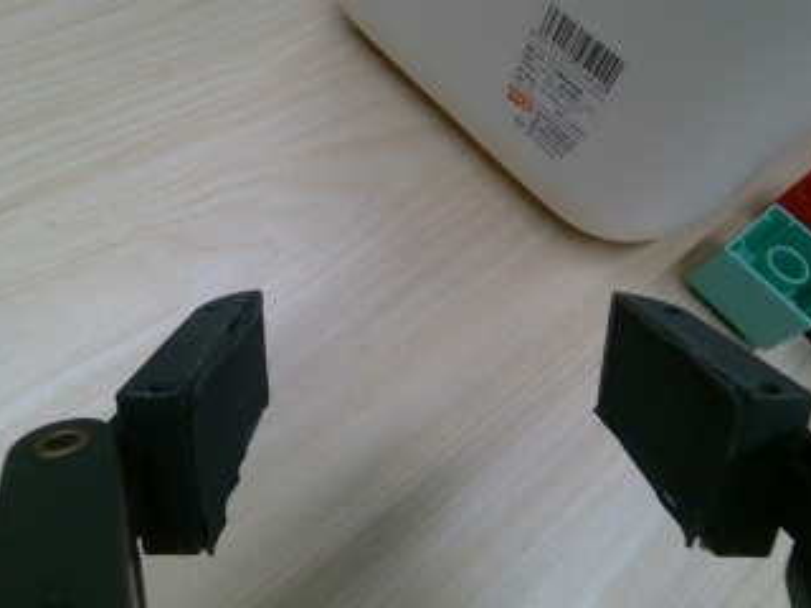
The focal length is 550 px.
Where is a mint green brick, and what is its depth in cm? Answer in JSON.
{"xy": [776, 277], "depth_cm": 16.1}
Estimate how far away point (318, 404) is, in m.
0.143
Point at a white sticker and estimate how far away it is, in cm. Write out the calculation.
Position in the image: (571, 67)
Edge pixels: (523, 59), (600, 113)
Span in the image = sqrt((600 - 523)^2 + (113 - 59)^2) = 94 px
Physical span ≈ 2.5 cm
Depth = focal length * physical span / span in the image = 550 * 2.5 / 94 = 14.6 cm
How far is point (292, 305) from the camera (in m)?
0.156
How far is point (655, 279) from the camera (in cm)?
18.0
